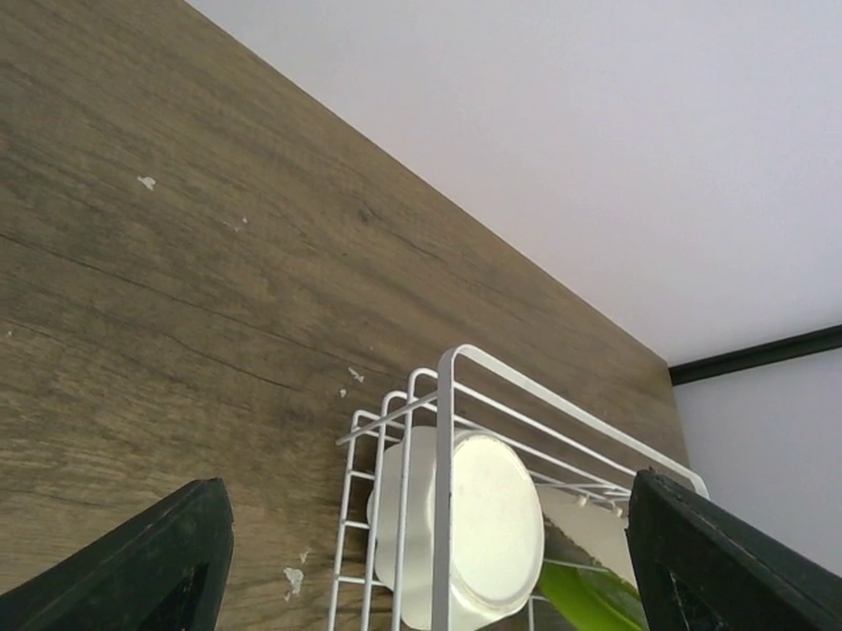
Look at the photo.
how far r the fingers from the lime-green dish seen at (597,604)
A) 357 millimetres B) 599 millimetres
A) 357 millimetres
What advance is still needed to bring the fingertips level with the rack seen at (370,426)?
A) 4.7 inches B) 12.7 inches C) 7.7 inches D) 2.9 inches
C) 7.7 inches
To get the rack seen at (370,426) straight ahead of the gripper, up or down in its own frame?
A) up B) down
B) down
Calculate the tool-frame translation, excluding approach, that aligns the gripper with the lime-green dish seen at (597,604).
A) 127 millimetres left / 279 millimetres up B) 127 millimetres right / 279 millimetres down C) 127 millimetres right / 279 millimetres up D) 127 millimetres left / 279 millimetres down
B) 127 millimetres right / 279 millimetres down
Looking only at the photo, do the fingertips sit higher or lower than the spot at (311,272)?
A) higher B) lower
B) lower
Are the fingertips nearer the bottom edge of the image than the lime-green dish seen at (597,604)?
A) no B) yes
A) no
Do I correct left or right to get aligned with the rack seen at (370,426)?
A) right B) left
B) left
